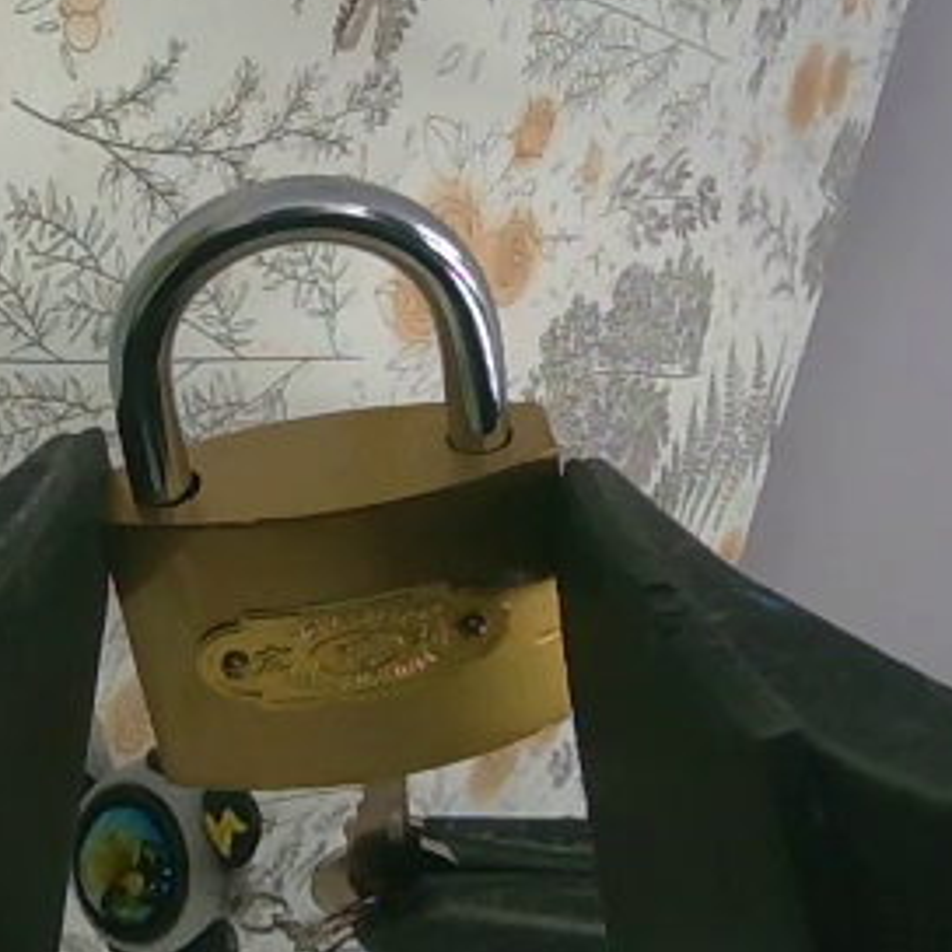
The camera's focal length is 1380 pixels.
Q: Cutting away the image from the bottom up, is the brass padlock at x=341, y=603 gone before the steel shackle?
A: Yes.
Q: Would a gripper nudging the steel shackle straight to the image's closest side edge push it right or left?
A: Left.
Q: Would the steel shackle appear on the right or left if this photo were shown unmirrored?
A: Left.
